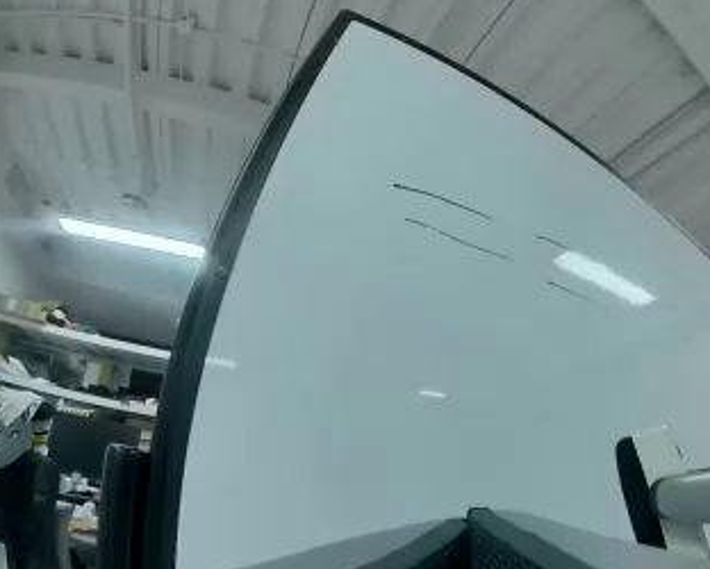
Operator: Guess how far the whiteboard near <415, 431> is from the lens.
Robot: 215 mm
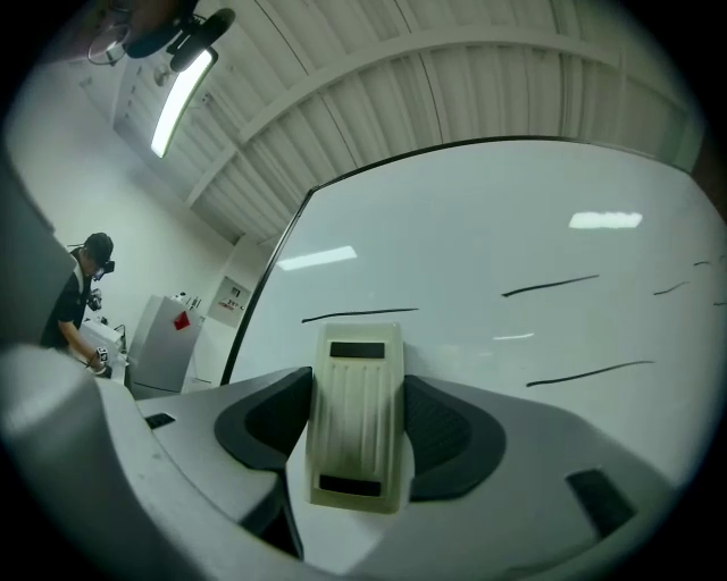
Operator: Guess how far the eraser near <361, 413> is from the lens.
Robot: 78 mm
